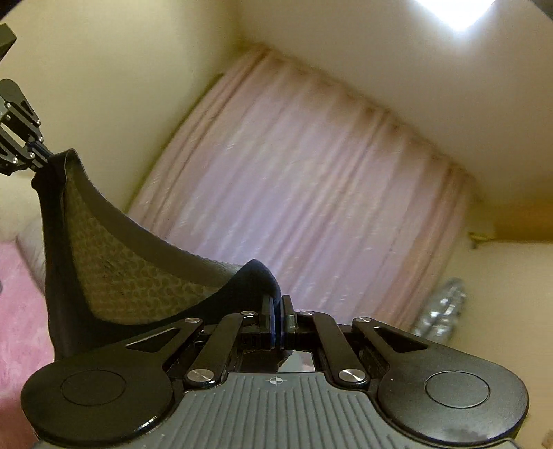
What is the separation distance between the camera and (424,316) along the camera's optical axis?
172.5 cm

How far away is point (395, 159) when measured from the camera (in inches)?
72.62

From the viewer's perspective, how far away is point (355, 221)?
1.82 metres

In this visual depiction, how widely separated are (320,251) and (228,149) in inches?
39.68

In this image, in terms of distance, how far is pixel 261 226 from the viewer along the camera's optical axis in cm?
181.2

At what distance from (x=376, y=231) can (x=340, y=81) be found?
1.28m

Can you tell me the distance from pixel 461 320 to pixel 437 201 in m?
1.02

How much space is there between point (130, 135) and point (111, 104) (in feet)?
1.04

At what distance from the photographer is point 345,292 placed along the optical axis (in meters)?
1.82

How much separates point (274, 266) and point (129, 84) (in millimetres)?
1563

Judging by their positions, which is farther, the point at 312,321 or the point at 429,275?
the point at 429,275

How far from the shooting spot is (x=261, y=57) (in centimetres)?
184.5

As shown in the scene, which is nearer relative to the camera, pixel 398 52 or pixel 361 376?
pixel 361 376

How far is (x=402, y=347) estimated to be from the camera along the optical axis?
0.244ft

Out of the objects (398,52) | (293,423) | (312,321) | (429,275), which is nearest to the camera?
(293,423)

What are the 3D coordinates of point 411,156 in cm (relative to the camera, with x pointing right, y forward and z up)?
(116.9, 184.7, 72.2)

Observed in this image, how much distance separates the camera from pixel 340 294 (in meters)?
1.82

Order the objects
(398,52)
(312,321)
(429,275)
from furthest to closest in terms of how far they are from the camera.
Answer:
1. (429,275)
2. (398,52)
3. (312,321)

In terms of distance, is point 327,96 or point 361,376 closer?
point 361,376

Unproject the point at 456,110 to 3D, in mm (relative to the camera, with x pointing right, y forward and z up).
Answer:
(1314, 1305, 946)

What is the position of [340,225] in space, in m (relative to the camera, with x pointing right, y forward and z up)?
(0.493, 1.820, 0.127)

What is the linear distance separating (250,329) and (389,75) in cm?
202.8

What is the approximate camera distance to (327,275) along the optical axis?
1.82m
